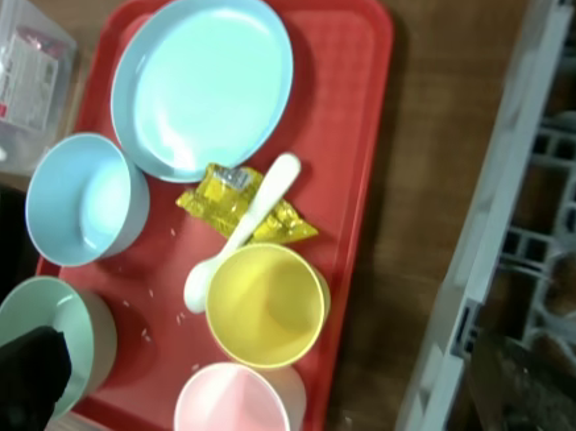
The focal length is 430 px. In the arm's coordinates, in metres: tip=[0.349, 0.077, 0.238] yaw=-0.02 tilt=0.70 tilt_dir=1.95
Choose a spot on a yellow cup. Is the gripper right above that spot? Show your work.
Yellow cup: pixel (266, 293)
Where the gripper would land: (364, 303)
Error right in the image ≈ -0.075 m
Error up in the image ≈ 0.006 m
Image right, in the arm's axes = (cos(yaw), sin(yaw)) = (cos(-0.02), sin(-0.02)) = (1.000, -0.020)
Image up, in the arm's axes = (-sin(yaw), cos(yaw)) = (0.020, 1.000)
Move = error right * image right + error up * image up = -0.075 * (1.000, -0.020) + 0.006 * (0.020, 1.000) = (-0.075, 0.007) m
New position = tip + move = (0.349, 0.077) + (-0.075, 0.007) = (0.274, 0.084) m
Length of the move = sqrt((-0.075)^2 + 0.007^2) = 0.075 m
Lined up (within 0.02 m)? 0.075 >= 0.02, so no
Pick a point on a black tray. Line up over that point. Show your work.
Black tray: pixel (12, 255)
Where the gripper would land: (364, 303)
Error right in the image ≈ -0.352 m
Error up in the image ≈ 0.039 m
Image right, in the arm's axes = (cos(yaw), sin(yaw)) = (cos(-0.02), sin(-0.02)) = (1.000, -0.020)
Image up, in the arm's axes = (-sin(yaw), cos(yaw)) = (0.020, 1.000)
Move = error right * image right + error up * image up = -0.352 * (1.000, -0.020) + 0.039 * (0.020, 1.000) = (-0.351, 0.046) m
New position = tip + move = (0.349, 0.077) + (-0.351, 0.046) = (-0.002, 0.123) m
Length of the move = sqrt((-0.351)^2 + 0.046^2) = 0.354 m
Already lined up (within 0.02 m)? 0.354 >= 0.02, so no
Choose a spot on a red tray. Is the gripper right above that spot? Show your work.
Red tray: pixel (338, 21)
Where the gripper would land: (364, 303)
Error right in the image ≈ -0.014 m
Error up in the image ≈ 0.236 m
Image right, in the arm's axes = (cos(yaw), sin(yaw)) = (cos(-0.02), sin(-0.02)) = (1.000, -0.020)
Image up, in the arm's axes = (-sin(yaw), cos(yaw)) = (0.020, 1.000)
Move = error right * image right + error up * image up = -0.014 * (1.000, -0.020) + 0.236 * (0.020, 1.000) = (-0.009, 0.236) m
New position = tip + move = (0.349, 0.077) + (-0.009, 0.236) = (0.340, 0.313) m
Length of the move = sqrt((-0.009)^2 + 0.236^2) = 0.236 m
Lined up (within 0.02 m)? 0.236 >= 0.02, so no
